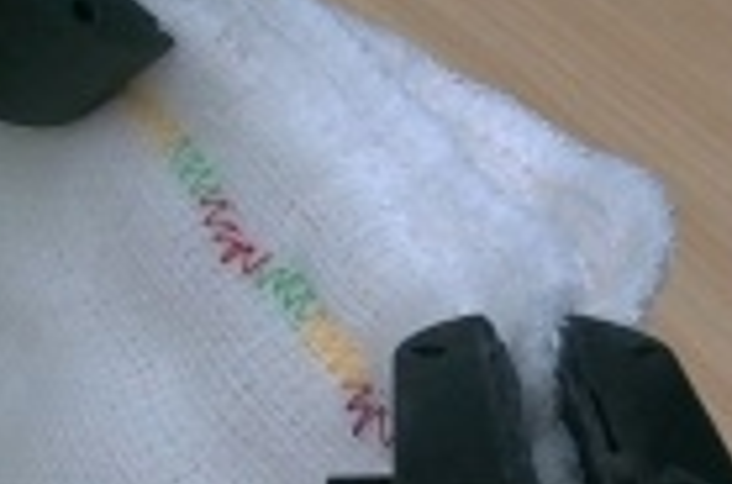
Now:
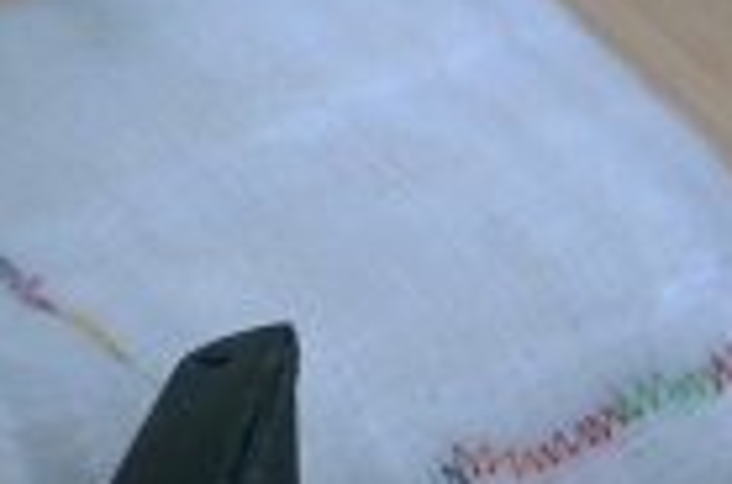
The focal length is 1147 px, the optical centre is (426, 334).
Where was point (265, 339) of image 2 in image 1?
on the gripper
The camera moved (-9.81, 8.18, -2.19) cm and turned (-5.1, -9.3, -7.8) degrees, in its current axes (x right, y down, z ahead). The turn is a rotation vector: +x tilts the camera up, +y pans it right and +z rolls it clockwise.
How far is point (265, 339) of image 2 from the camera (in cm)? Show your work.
In image 1: it moves with the camera, so can't triangulate
Estimated depth: about 9.8 cm
